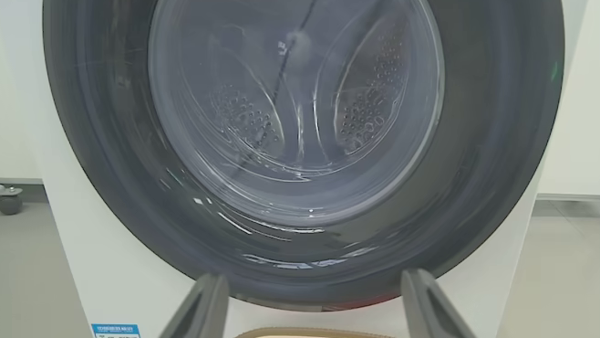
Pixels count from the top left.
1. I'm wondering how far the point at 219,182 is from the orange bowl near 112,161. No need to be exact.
The camera can't see the orange bowl from here.
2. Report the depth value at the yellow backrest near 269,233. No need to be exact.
I can't answer that: there isn't a yellow backrest in the photo.
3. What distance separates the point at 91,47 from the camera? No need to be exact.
0.46 metres
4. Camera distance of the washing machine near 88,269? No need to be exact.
0.55 metres
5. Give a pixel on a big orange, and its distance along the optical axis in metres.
I'd need a view that shows the big orange, and this one doesn't.
